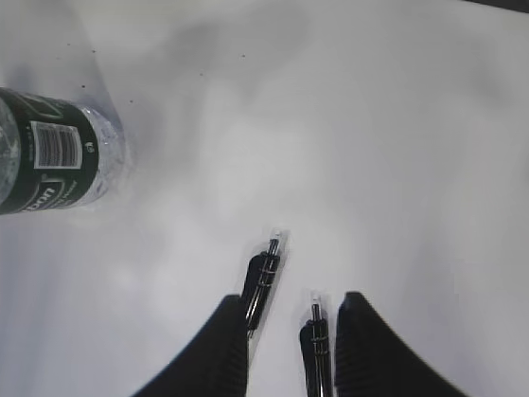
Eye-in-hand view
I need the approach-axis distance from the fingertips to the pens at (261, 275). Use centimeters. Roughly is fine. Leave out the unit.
12

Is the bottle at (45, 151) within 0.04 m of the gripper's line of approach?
no

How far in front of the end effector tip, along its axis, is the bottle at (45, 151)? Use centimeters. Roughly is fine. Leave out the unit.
11

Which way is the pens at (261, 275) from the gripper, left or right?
left

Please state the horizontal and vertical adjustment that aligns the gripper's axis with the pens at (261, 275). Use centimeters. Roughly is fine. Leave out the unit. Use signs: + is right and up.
(-1, -6)

